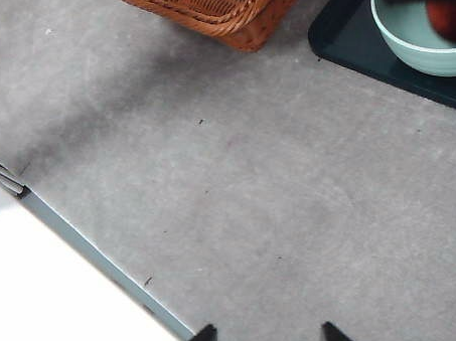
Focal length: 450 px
Operator: Relative to the teal bowl seen at 405,27, is the camera's pointing error a rightward one?
Robot: No
Operator: Suppose a robot must pull the teal bowl seen at 405,27, not push it, so it lines up with the image centre. Which side of the teal bowl seen at 405,27 should the gripper hold, right or left?
Robot: Left
